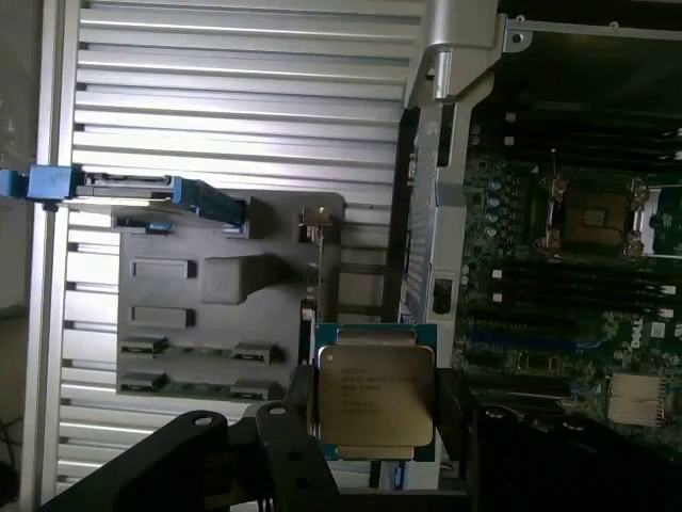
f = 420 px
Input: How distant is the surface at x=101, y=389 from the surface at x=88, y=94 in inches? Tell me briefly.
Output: roughly 11.7 inches
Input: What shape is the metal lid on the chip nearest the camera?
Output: It is roughly square with rounded corners.
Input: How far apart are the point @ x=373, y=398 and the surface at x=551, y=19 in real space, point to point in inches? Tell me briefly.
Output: Roughly 8.8 inches in a straight line.
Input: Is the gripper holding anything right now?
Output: Yes, it is holding a computer processor with a metal lid and green edges.
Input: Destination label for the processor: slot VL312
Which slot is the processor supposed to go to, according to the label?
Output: Slot VL312
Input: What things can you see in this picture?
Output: There is a processor in a black gripper, a green circuit board with a socket and black slots, a grey tray with parts on it, a blue-ended piece, and a ridged silver metal surface.
